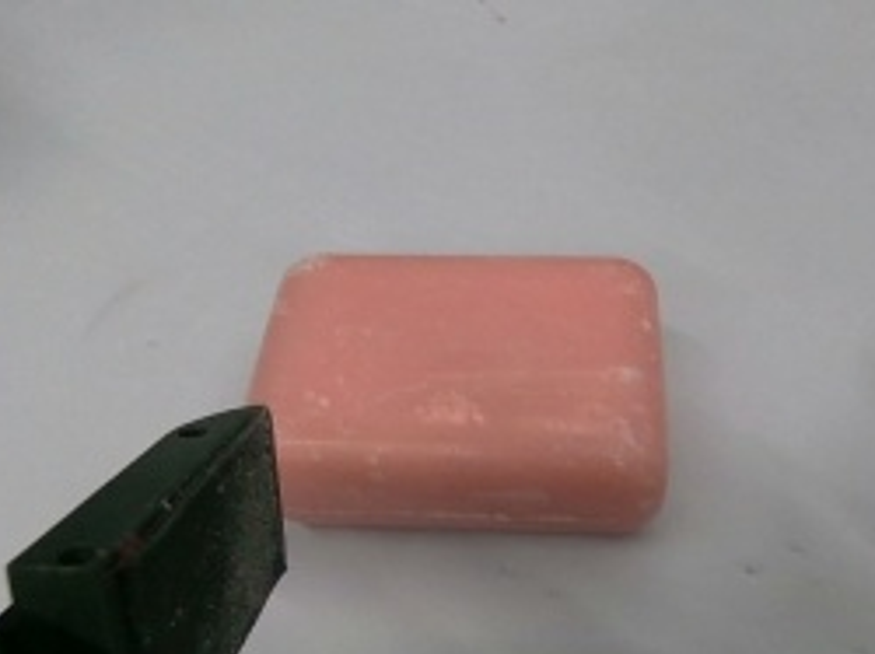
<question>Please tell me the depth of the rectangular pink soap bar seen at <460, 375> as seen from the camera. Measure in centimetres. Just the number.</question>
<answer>13.7</answer>
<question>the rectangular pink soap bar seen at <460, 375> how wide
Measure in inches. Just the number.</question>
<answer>2.9</answer>
